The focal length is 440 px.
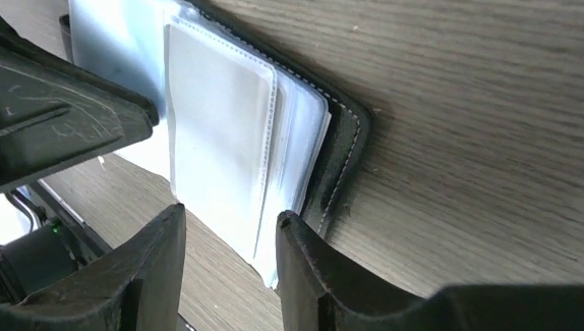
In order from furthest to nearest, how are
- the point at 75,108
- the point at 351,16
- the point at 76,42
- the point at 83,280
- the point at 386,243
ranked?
the point at 76,42 > the point at 75,108 > the point at 386,243 > the point at 351,16 > the point at 83,280

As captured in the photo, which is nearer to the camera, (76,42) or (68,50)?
(76,42)

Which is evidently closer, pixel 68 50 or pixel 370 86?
pixel 370 86

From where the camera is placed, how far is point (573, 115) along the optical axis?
9.7 centimetres

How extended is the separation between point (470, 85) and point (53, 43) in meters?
0.258

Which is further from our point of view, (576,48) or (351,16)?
(351,16)

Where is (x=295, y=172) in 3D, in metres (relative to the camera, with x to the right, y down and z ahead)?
(0.001, 0.002, 0.143)

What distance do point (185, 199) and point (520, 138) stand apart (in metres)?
0.139

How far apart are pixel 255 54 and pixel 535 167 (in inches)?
3.20

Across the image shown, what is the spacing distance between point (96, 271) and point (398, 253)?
0.307 ft

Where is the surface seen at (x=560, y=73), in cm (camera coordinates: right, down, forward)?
(5.3, -1.8, 9.5)

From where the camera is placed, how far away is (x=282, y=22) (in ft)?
0.447

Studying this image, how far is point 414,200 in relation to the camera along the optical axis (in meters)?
0.131

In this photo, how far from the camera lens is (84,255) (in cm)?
39.1

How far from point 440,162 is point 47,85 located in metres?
0.147

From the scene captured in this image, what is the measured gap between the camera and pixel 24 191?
468mm

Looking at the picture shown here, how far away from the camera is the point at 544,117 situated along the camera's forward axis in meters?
0.100

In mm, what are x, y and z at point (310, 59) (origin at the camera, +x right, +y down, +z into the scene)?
(5, -32, 135)

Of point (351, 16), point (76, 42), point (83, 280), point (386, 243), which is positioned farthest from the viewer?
point (76, 42)

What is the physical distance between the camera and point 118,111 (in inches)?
6.89

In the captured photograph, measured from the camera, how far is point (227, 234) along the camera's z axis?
7.52 inches

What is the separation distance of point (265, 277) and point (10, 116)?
0.410 ft

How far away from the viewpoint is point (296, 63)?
0.137m
